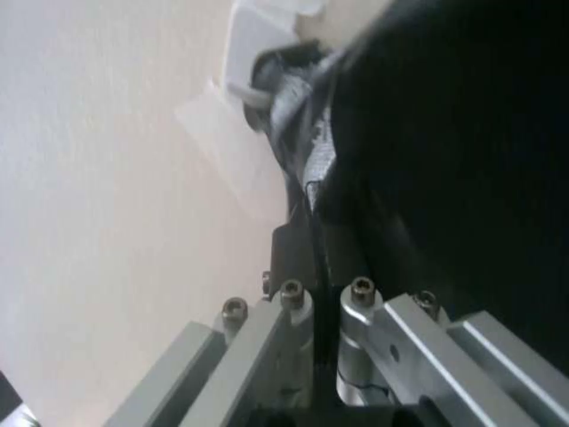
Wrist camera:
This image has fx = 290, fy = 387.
- depth of point [201, 130]: 23.8 cm
